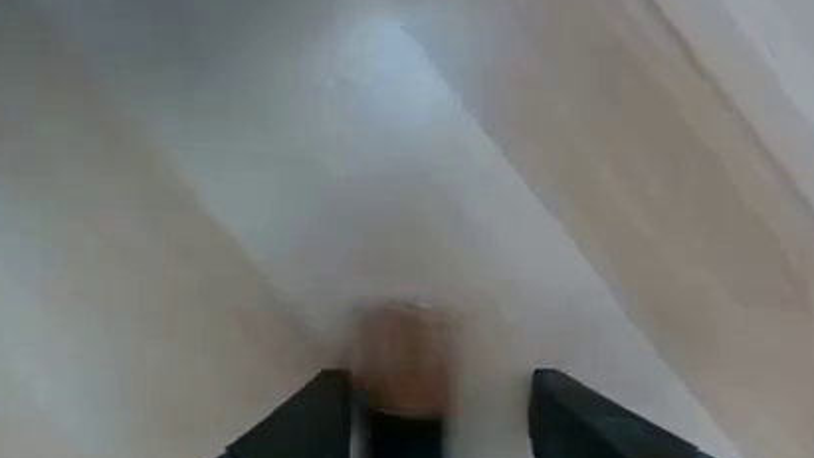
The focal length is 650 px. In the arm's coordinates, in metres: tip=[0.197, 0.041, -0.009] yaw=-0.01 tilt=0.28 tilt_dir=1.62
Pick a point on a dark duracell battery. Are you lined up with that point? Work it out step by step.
Dark duracell battery: pixel (401, 336)
Going straight down, the gripper lands at: (434, 403)
Offset right in the picture ~ -0.005 m
Offset up in the picture ~ 0.012 m
Picture right, in the arm's axes = (cos(yaw), sin(yaw)) = (cos(-0.01), sin(-0.01)) = (1.000, -0.010)
Picture up, in the arm's axes = (-sin(yaw), cos(yaw)) = (0.010, 1.000)
Move = offset right * picture right + offset up * picture up = -0.005 * (1.000, -0.010) + 0.012 * (0.010, 1.000) = (-0.005, 0.012) m
New position = tip + move = (0.197, 0.041) + (-0.005, 0.012) = (0.192, 0.053) m
Distance to move = sqrt((-0.005)**2 + 0.012**2) = 0.013 m
Lined up (within 0.02 m)? 0.013 < 0.02, so yes
